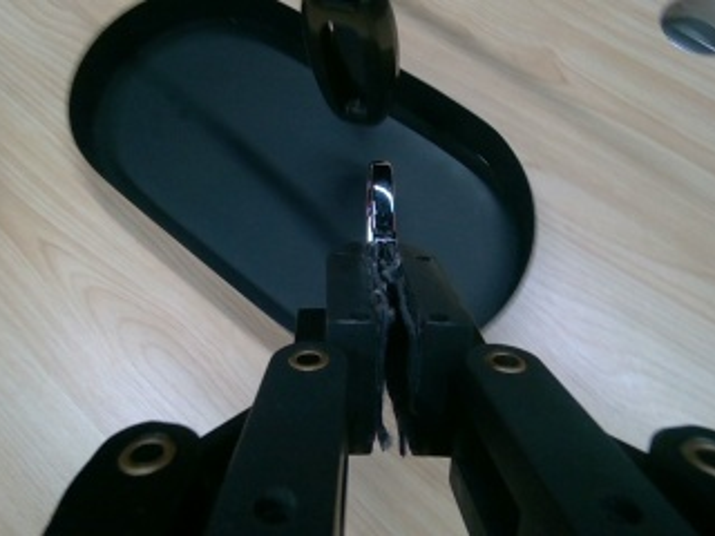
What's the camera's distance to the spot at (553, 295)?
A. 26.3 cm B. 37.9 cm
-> A
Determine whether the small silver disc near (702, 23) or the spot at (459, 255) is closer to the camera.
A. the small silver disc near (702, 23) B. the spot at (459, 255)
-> B
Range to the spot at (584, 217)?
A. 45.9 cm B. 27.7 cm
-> B
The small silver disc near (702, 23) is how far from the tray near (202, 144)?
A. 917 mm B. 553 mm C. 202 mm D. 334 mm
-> D
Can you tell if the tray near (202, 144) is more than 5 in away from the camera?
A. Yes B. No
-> A
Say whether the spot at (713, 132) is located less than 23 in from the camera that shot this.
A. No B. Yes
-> B
